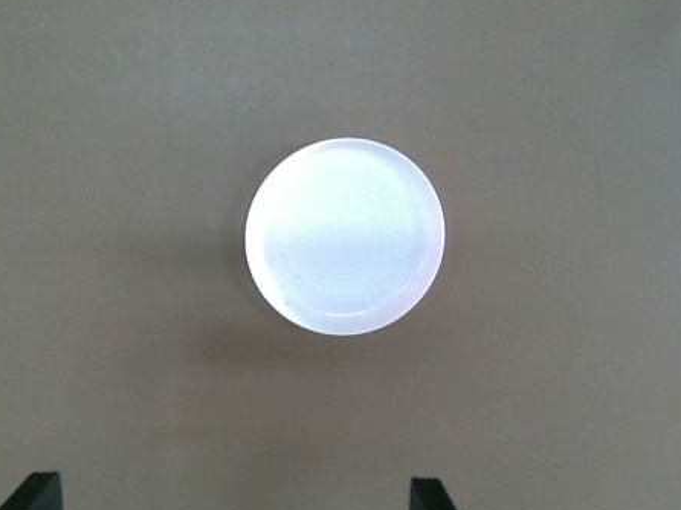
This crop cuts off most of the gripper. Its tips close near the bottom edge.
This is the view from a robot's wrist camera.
hand lined up w/ the round white plate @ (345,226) to within 50 mm? Return a boolean.
false
how much further does the gripper need to advance to be level with the round white plate
Report lengths in millimetres.
402 mm from the fingertips.
